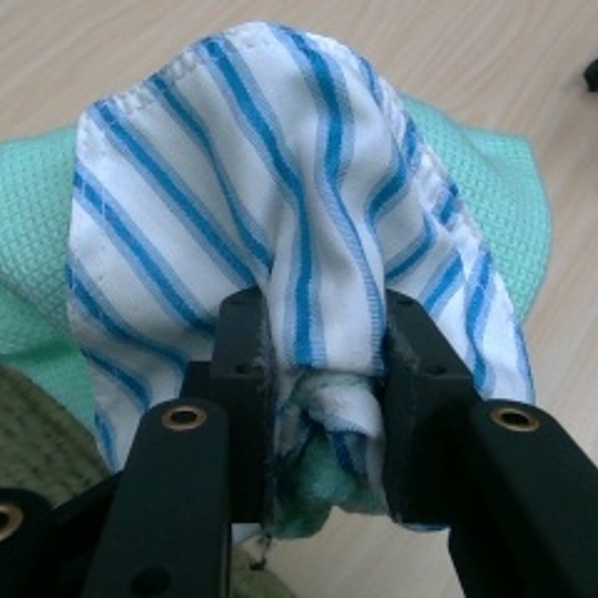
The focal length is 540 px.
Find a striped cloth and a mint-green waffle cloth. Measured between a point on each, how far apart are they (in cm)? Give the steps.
Striped cloth: at (262, 180), depth ≈ 9.3 cm
Mint-green waffle cloth: at (21, 262), depth ≈ 11.1 cm
Gap across the image ≈ 5.2 cm
Depth gap = 11.1 − 9.3 = 1.8 cm
Distance = √(gap across the image² + depth gap²) = √(5.2² + 1.8²) = 5.5 cm
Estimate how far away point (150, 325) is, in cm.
10.6
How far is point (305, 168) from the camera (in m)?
0.09
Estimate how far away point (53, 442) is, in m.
0.28
